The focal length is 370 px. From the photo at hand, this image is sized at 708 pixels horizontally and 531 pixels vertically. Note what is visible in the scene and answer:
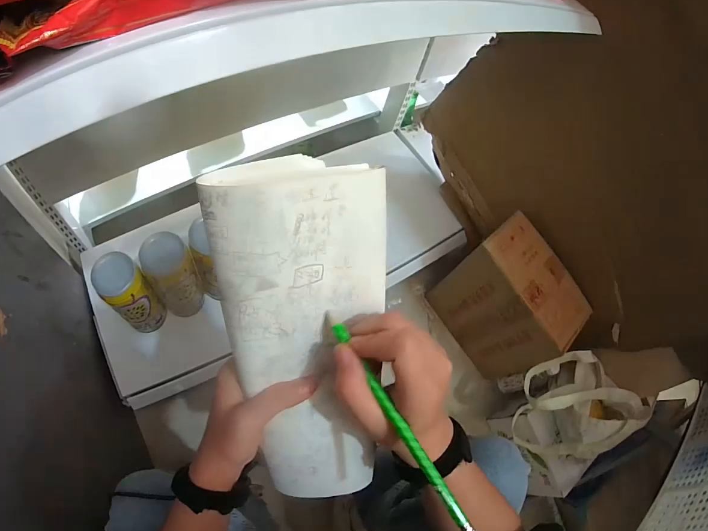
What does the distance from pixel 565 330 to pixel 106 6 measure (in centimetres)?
79.9

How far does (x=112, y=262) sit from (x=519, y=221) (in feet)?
2.449

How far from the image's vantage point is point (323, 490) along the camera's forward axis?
30.3 cm

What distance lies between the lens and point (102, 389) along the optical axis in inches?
19.82

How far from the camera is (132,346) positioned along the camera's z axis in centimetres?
59.2

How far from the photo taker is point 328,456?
28.1 centimetres

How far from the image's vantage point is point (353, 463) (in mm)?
298

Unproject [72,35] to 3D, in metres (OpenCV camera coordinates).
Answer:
(-0.137, -0.116, 0.117)

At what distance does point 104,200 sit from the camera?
0.714m

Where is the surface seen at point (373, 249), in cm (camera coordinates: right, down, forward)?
(1.2, -1.0, 23.0)

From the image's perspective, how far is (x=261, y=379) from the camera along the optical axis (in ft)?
0.755

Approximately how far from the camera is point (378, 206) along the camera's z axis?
0.218 meters

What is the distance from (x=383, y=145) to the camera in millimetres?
937

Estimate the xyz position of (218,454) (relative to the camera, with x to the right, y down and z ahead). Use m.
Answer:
(-0.089, 0.140, 0.229)
